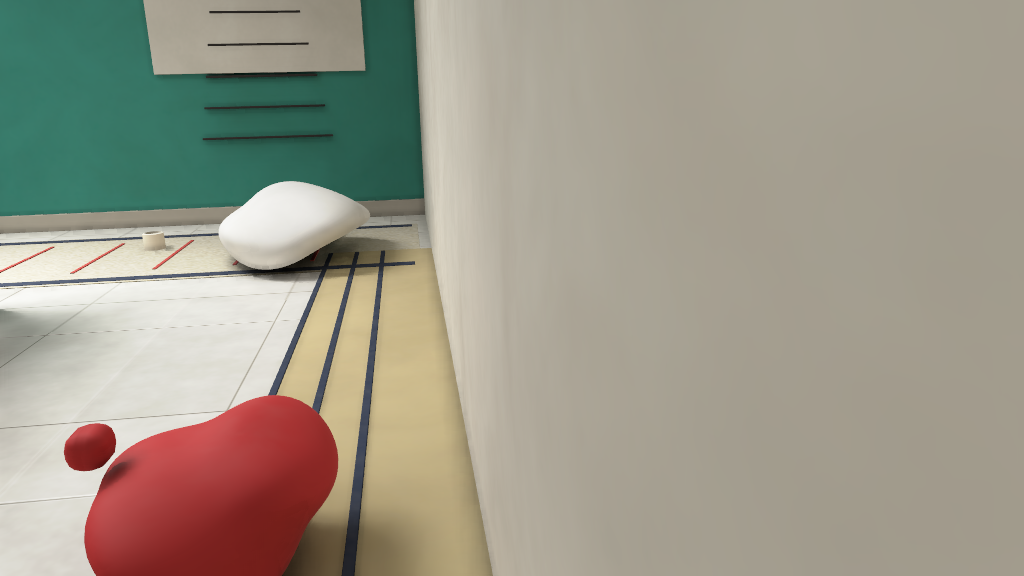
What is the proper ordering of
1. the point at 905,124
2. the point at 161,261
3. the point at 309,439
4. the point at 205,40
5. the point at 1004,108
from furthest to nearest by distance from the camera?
the point at 205,40, the point at 161,261, the point at 309,439, the point at 905,124, the point at 1004,108

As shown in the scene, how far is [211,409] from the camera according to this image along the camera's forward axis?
1510 mm

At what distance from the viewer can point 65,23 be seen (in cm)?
327.9

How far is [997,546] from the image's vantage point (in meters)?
0.11

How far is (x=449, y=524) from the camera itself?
109.2 centimetres

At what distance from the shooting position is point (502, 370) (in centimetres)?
72.8

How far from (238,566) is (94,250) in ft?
8.64

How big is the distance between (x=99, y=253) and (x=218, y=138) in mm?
808

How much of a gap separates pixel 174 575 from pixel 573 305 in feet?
2.12

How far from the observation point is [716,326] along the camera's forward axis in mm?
204

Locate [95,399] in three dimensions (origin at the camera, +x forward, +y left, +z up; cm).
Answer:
(157.1, 88.5, -23.7)

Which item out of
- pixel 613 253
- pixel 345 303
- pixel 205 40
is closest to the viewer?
pixel 613 253

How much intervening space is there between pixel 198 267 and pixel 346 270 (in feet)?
1.87

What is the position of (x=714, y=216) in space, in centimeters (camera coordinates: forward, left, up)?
(20.1, -5.5, 1.9)

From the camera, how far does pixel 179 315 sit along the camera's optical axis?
7.034 ft

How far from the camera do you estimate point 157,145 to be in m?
3.46

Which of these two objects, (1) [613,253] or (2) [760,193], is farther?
(1) [613,253]

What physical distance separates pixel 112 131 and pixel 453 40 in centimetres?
292.0

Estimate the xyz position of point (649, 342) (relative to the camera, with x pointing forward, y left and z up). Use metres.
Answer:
(0.264, -0.049, -0.019)

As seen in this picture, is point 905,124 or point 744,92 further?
point 744,92

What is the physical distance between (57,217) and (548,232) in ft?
12.24

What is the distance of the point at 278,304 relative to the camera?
2231mm

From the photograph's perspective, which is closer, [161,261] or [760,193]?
[760,193]
